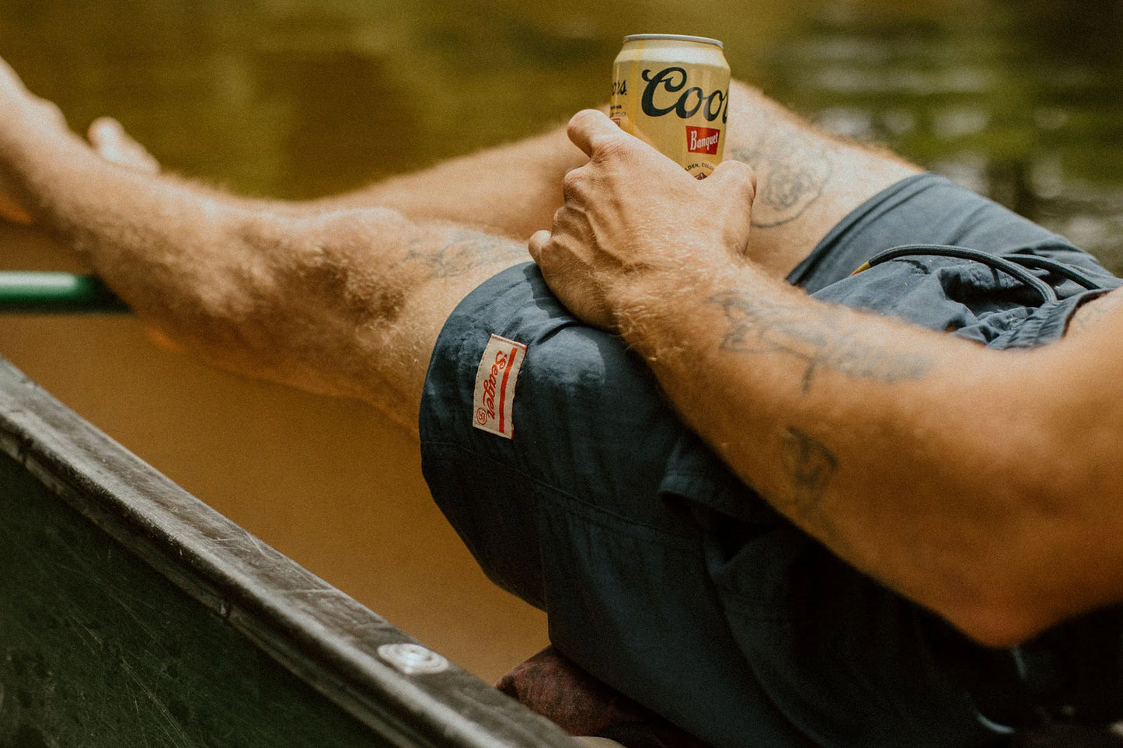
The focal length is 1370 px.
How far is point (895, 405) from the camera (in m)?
0.60
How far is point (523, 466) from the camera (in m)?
0.74
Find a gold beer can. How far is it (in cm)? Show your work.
Pixel: (674, 97)
Edges: (639, 34), (712, 171)
Span in pixels = √((712 − 639)² + (171 − 34)²) = 155 px
Actual span ≈ 9.0 cm
Depth = focal length × actual span ÷ span in pixels = 1370 × 9.0 ÷ 155 = 79.5 cm
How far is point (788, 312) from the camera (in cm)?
67.4
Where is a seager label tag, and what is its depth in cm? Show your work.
Pixel: (497, 385)
Edges: (491, 433), (504, 338)
Span in pixels = √((504 − 491)² + (433 − 338)²) = 96 px
Actual span ≈ 5.2 cm
Depth = focal length × actual span ÷ span in pixels = 1370 × 5.2 ÷ 96 = 74.2 cm
